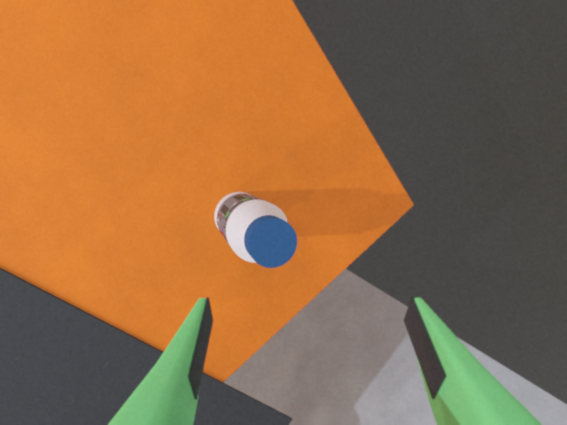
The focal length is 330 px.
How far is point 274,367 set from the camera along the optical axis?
79.1 cm

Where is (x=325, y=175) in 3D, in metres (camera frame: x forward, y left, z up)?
(0.313, -0.040, 0.035)

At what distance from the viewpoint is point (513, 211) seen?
1314mm

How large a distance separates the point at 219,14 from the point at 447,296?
51.47 inches

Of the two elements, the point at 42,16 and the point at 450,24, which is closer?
the point at 42,16

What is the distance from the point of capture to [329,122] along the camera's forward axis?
12.05 inches

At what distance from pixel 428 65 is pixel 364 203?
97.6cm

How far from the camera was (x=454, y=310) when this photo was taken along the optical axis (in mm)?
1290

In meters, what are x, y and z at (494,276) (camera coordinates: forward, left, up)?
(1.335, -0.859, -0.261)

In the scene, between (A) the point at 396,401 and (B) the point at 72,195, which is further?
(A) the point at 396,401

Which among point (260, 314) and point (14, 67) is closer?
point (14, 67)

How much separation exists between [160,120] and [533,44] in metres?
1.509

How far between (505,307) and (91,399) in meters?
1.578

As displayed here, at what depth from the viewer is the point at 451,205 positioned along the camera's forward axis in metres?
1.205

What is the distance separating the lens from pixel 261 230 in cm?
19.0

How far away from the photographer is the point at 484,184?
1242mm

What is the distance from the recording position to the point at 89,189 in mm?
251
